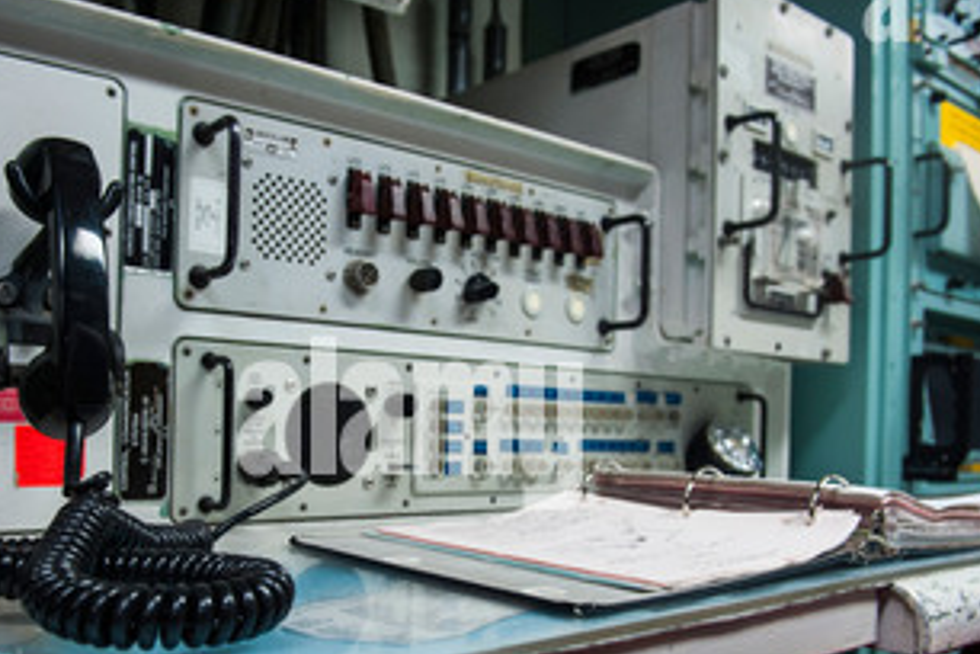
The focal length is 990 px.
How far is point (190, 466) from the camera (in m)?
0.64
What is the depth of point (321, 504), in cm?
70.4
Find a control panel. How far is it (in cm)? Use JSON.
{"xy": [414, 424], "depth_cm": 74.9}
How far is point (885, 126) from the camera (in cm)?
101.9
